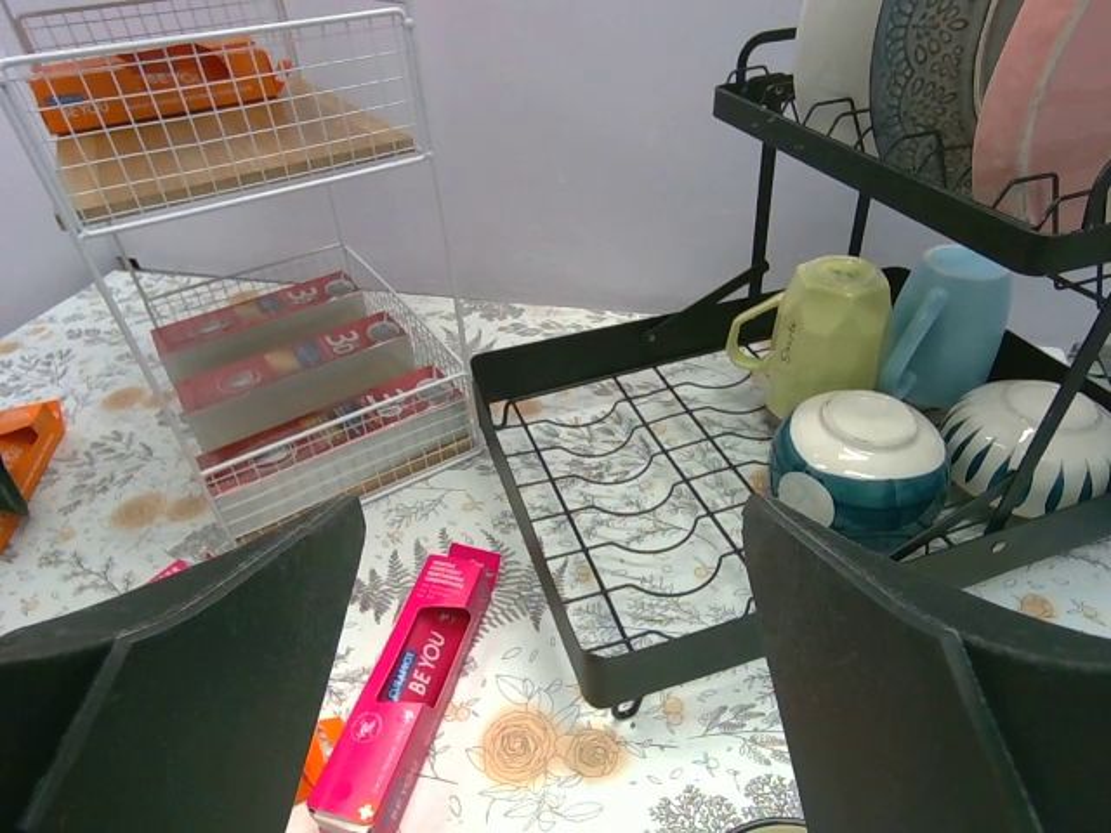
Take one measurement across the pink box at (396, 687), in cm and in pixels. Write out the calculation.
Real size ≈ 4.5 cm
Edges: (370, 677), (445, 707)
Apparent size = √((445 - 370)² + (707 - 677)²) = 81 px
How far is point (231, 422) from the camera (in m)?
0.543
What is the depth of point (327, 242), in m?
0.816
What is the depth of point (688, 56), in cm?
57.9
